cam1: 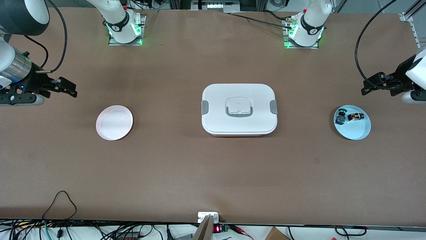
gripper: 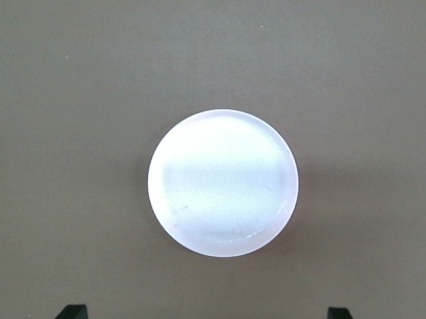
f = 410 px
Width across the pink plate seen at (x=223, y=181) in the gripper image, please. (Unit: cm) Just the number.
18.8
